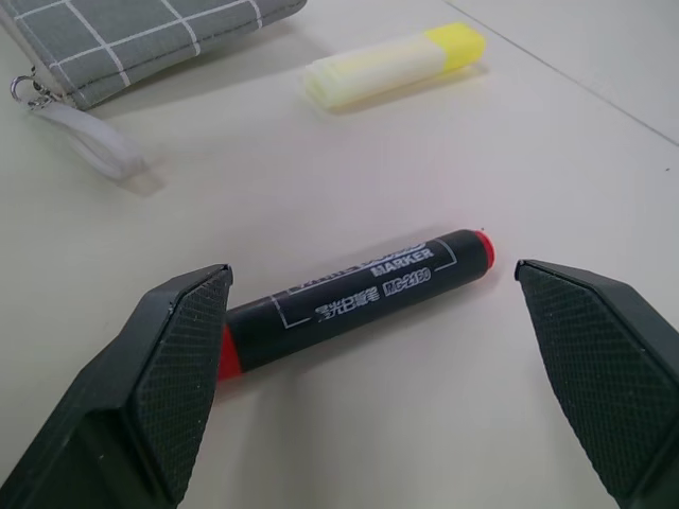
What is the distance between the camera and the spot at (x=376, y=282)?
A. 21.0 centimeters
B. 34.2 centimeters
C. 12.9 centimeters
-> C.
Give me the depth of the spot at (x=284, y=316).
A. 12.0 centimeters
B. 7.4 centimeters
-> A.
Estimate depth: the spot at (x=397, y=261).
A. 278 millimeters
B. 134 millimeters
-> B.
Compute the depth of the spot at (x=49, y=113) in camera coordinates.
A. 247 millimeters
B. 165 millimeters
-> B.
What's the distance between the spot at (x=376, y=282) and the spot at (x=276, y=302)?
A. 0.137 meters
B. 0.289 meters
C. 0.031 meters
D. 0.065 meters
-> C.
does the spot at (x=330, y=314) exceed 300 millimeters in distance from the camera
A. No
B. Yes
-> A.
